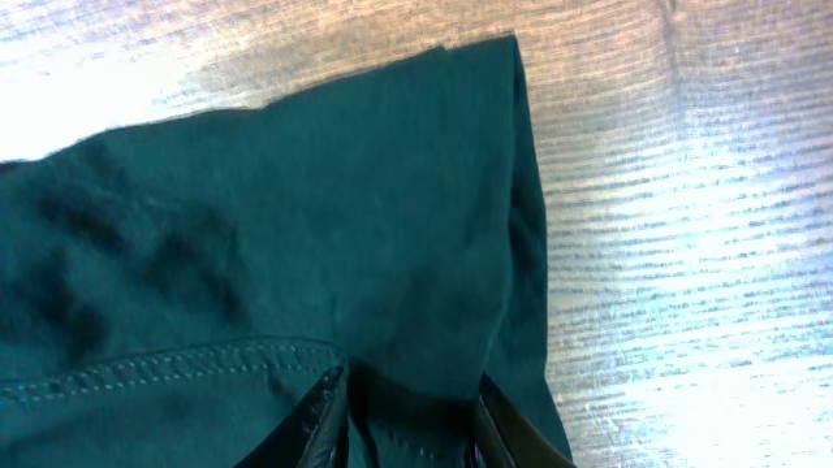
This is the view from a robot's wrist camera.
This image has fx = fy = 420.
Please state the horizontal and vertical adjustment that aligns the gripper's axis with the dark cloth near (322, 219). Report lengths in millimetres. Positive means right and down.
-25, -26
In the approach direction, what's the distance between the fingertips and the dark cloth? Report lengths in millimetres.
37
